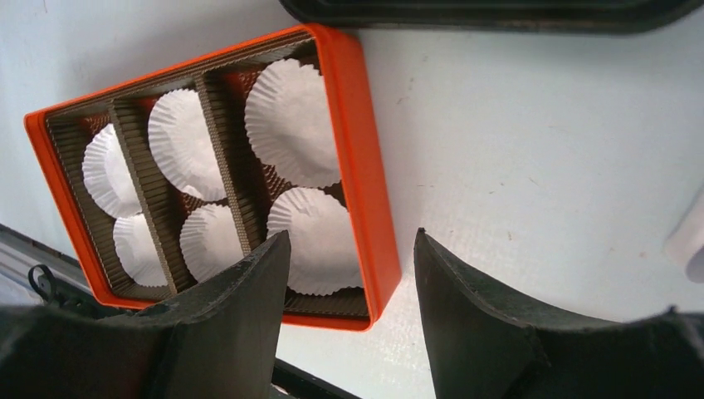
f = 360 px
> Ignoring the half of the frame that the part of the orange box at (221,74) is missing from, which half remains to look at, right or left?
left
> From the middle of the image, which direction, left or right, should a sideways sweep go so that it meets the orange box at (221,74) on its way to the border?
left
